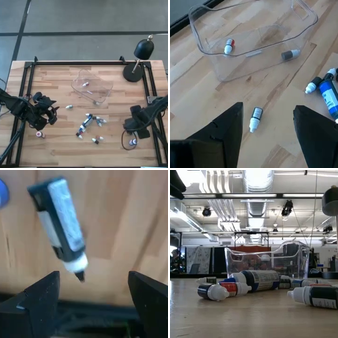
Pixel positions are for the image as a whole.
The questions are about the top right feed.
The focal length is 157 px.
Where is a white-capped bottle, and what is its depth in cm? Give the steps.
Pixel: (255, 118)
Edges: (251, 132), (259, 107)
Size in pixels = √((259 - 251)² + (132 - 107)²) = 26 px
True size ≈ 5.1 cm
Depth = focal length × true size / size in pixels = 157 × 5.1 / 26 = 30.8 cm
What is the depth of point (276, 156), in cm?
28.1
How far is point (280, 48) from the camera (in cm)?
42.2
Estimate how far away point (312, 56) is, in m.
0.407
